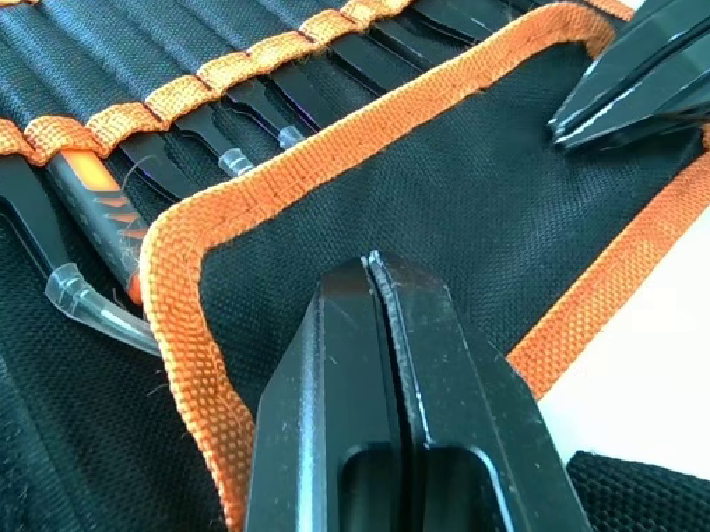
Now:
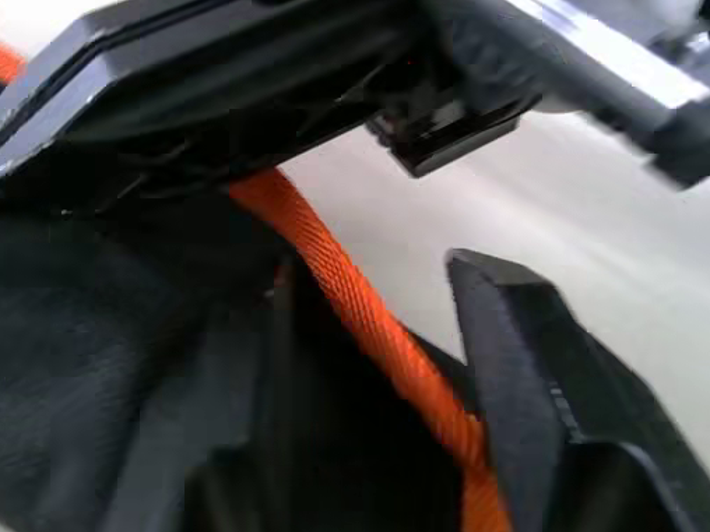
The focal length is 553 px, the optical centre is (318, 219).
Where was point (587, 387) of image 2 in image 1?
on the gripper
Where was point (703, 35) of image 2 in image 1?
out of view
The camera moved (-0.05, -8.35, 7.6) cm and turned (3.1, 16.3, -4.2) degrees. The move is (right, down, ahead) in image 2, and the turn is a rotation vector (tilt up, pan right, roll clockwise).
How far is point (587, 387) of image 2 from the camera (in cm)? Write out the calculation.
In image 1: it moves with the camera, so can't triangulate
Estimated depth ≈ 6.1 cm
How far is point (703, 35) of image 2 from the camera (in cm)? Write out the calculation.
In image 1: out of view, so can't triangulate
Estimated depth ≈ 6.2 cm
